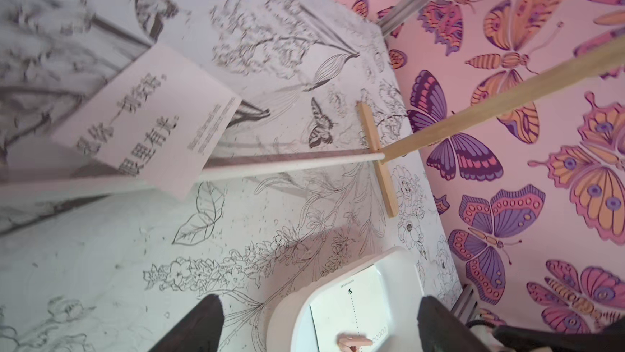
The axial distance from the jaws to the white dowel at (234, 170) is 17.9 centimetres.
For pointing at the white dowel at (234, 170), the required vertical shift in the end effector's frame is down.
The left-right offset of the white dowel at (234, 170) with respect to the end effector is 9.8 centimetres to the left.
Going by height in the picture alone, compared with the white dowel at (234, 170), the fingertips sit lower.
